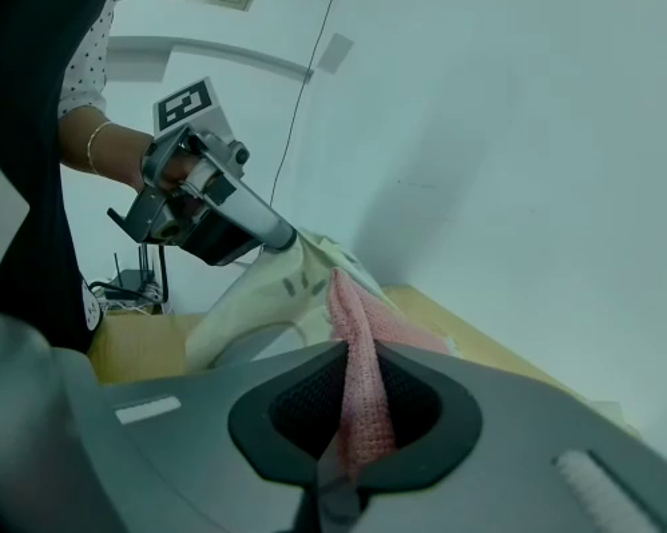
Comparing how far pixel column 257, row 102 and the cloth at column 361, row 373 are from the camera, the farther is pixel column 257, row 102.
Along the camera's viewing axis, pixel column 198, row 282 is 39.8in out.
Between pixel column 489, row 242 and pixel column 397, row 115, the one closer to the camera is pixel column 489, row 242.
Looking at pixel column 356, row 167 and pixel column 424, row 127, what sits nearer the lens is pixel column 424, row 127.
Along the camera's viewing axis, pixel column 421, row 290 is 17.9in out.
